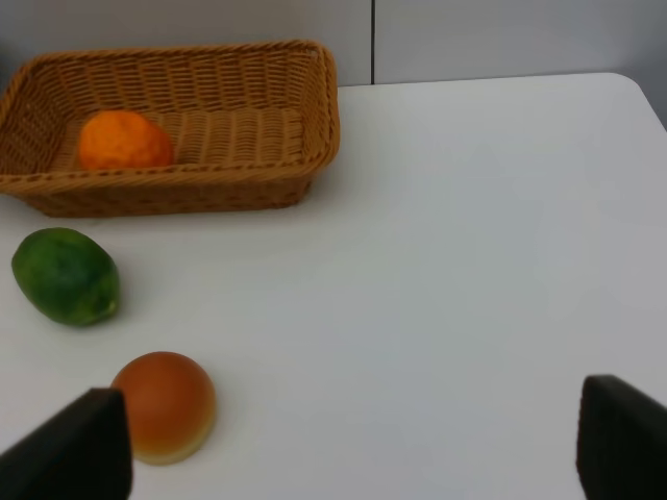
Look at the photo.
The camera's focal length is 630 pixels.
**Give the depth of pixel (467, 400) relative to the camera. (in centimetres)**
~42.6 centimetres.

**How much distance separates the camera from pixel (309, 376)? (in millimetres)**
~441 millimetres.

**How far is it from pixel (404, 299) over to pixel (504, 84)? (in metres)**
~0.313 metres.

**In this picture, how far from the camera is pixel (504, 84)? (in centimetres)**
~67.6 centimetres.

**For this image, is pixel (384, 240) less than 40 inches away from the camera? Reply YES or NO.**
YES.

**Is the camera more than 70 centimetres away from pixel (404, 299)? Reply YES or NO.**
NO.

